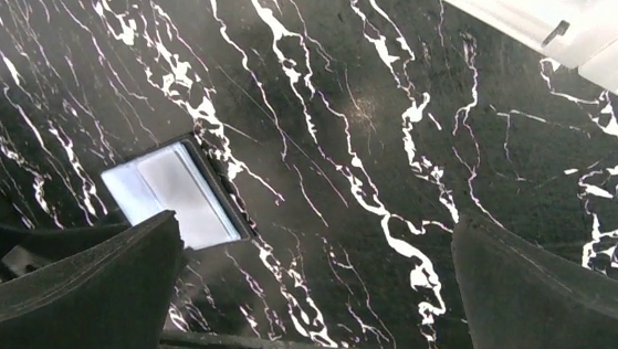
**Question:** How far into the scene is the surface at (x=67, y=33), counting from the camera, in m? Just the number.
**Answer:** 0.394

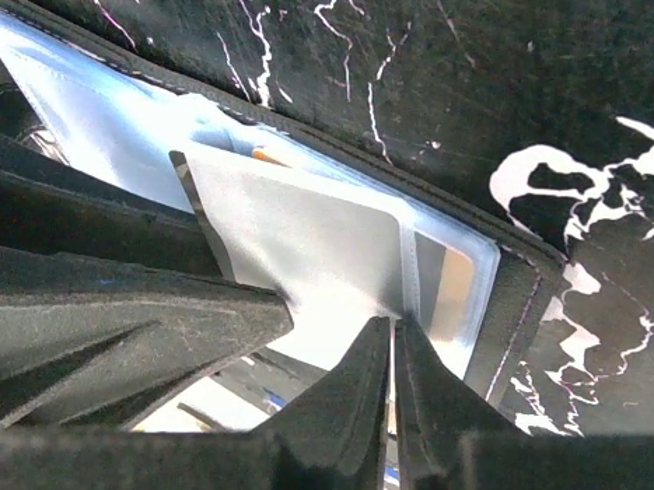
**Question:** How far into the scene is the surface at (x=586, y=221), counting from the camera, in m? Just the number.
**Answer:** 0.093

